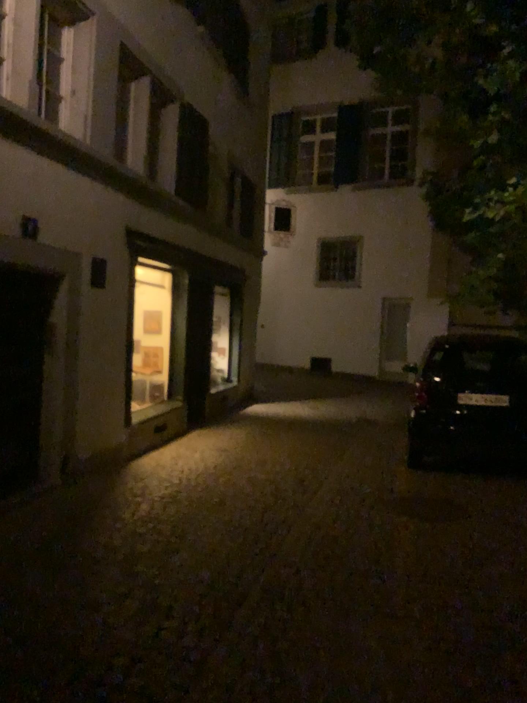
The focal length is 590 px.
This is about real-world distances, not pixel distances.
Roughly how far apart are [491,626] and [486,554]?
1.02 m

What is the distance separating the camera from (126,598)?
331 centimetres

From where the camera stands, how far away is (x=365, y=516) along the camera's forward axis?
194 inches

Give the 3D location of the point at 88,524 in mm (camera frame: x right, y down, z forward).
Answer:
(-1287, 1332, 4359)

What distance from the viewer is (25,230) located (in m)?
4.40

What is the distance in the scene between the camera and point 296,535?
4477 millimetres

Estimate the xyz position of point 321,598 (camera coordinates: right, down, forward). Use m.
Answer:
(0.34, 1.49, 3.45)

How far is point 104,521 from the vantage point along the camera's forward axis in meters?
4.44

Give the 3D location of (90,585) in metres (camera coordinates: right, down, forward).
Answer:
(-1.00, 1.40, 3.44)

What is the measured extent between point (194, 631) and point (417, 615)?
48.1 inches

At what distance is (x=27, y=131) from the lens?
444 cm

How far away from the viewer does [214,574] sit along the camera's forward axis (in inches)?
146

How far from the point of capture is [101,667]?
8.70 feet

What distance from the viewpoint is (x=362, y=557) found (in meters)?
4.07
